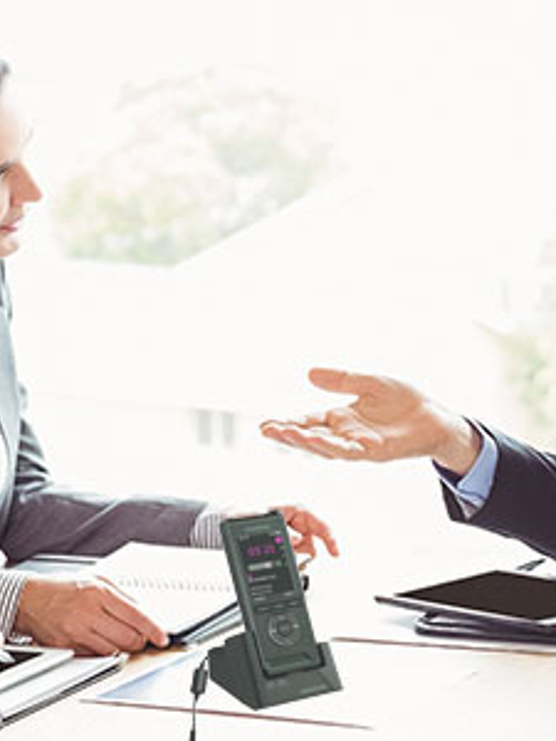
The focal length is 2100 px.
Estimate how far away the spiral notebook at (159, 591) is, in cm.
210.4
